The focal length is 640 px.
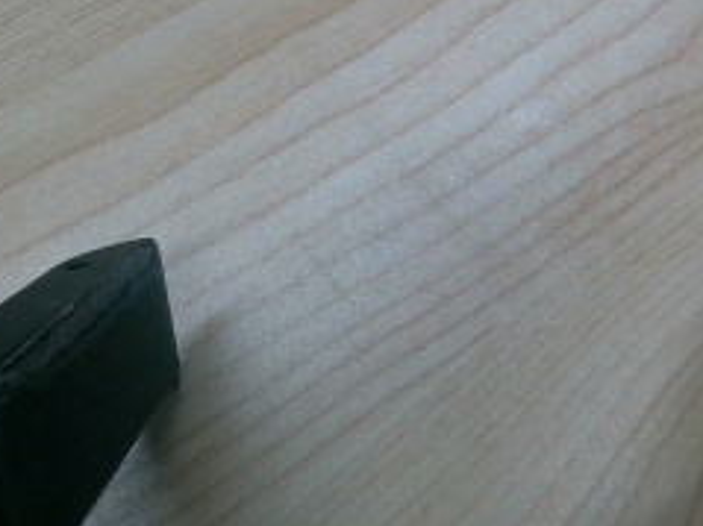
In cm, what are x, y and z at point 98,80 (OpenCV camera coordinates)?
(-4.5, -3.3, 12.2)

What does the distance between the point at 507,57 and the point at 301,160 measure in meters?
0.043

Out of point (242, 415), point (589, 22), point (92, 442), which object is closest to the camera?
point (92, 442)

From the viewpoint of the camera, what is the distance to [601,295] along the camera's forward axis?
9.8 centimetres

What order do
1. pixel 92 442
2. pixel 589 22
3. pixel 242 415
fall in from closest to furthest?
pixel 92 442
pixel 242 415
pixel 589 22

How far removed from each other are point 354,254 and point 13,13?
8.2cm

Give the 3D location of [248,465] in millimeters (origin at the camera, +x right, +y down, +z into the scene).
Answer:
(-15, 29, 94)

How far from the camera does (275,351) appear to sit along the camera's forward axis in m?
0.100

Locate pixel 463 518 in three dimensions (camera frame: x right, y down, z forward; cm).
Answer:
(1.6, 3.6, 8.8)

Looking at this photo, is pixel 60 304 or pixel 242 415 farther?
pixel 242 415

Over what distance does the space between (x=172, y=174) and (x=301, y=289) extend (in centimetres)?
3.1

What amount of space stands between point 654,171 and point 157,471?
92mm

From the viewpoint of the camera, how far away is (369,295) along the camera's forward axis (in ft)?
0.334

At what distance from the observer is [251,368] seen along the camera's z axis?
9.9 centimetres

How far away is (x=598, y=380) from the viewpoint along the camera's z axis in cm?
9.3

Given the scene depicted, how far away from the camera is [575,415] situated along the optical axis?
0.300 feet

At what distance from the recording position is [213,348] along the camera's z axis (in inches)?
3.99

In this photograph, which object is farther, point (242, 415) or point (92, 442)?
point (242, 415)

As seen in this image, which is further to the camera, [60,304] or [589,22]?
[589,22]

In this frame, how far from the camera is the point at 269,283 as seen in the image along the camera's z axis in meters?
0.104

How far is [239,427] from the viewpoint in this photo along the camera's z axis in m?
0.096

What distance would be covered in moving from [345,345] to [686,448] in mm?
53
